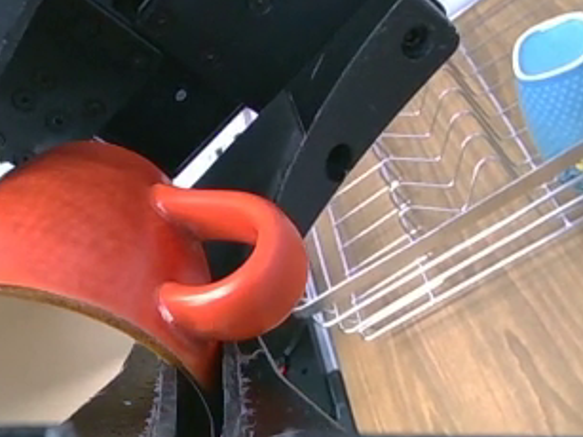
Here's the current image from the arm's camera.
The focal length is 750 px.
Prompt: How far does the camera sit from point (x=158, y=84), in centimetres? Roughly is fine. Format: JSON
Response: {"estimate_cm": 19}

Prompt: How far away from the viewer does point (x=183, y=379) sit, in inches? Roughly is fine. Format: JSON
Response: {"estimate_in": 5}

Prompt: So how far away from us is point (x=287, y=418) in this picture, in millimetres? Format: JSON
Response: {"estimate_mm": 93}

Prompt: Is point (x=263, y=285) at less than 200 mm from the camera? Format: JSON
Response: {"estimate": true}

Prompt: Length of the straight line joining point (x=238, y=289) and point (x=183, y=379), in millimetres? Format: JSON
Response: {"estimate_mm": 18}

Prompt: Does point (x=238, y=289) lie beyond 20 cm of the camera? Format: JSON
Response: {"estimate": false}

